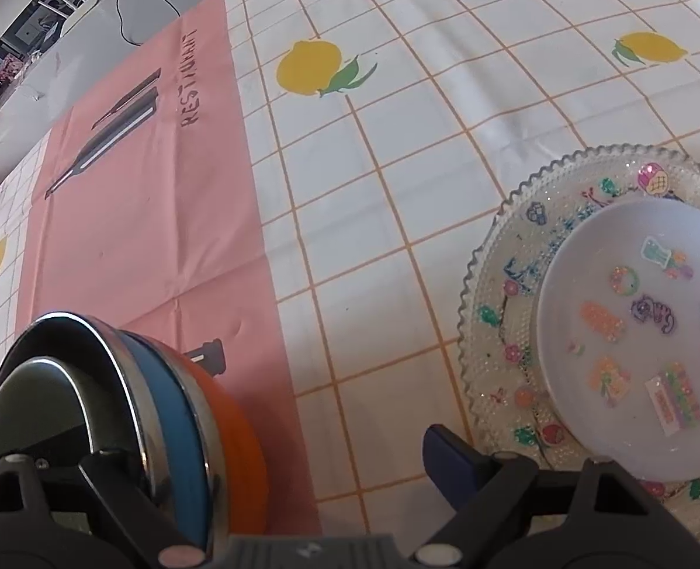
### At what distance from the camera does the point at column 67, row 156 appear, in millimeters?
Around 395 mm.

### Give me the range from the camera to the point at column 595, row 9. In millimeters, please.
Around 200 mm.

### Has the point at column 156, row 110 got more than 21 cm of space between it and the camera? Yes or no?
Yes.

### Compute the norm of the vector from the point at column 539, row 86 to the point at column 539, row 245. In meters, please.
Around 0.101 m.

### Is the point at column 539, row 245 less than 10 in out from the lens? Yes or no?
Yes.

